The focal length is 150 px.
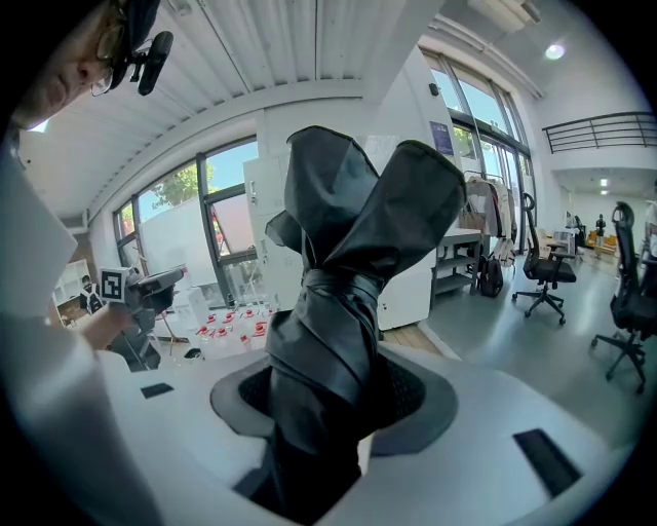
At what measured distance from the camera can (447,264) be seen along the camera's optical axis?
4.936 ft

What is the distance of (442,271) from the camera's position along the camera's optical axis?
1.802 metres

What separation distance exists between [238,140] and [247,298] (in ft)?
7.262

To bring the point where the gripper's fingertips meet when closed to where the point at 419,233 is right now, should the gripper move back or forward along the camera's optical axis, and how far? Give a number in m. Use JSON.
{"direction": "back", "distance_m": 0.020}

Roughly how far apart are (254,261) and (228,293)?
2.034ft

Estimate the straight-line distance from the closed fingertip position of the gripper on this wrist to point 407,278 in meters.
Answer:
1.314

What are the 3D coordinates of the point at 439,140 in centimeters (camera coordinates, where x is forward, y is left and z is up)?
(145.5, -143.7, 162.2)

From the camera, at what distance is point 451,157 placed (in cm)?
150.9

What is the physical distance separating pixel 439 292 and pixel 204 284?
3.141 m

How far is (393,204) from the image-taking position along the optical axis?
8.5cm

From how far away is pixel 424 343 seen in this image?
1.170m

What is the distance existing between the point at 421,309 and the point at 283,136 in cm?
230.1

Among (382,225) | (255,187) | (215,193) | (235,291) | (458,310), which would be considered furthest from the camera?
(235,291)

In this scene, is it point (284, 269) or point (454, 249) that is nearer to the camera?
point (284, 269)

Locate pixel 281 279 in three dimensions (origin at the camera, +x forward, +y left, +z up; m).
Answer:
(1.239, 0.396, -0.130)

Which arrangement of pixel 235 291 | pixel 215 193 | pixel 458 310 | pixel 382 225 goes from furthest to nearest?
pixel 235 291
pixel 215 193
pixel 458 310
pixel 382 225

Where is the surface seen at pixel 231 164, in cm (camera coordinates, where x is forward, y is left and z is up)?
(169.6, 134.1, 135.2)

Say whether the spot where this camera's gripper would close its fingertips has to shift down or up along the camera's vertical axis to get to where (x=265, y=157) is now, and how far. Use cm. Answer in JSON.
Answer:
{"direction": "up", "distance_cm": 88.2}

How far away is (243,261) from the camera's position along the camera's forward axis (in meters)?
1.982

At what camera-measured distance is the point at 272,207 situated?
1.112 metres

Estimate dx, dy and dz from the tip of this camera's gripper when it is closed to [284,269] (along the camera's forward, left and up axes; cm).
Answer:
(111.6, 35.7, 0.8)

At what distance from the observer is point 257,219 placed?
112.4cm

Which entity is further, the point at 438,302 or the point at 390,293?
the point at 438,302

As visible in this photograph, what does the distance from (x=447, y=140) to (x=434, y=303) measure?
84.82 inches

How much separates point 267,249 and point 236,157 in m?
1.617

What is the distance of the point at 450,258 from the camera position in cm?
174.5
